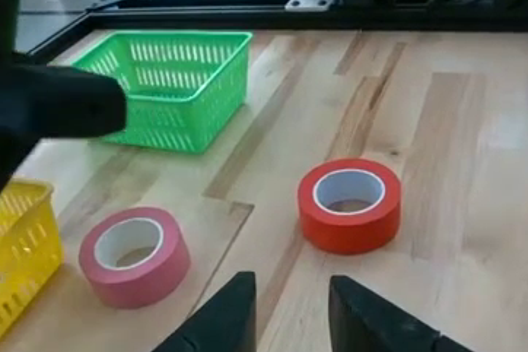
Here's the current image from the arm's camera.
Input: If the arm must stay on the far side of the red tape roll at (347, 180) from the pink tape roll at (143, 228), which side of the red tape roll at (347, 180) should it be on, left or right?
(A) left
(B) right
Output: (B)
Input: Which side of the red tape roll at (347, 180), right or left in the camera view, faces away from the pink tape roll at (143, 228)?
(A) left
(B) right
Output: (B)
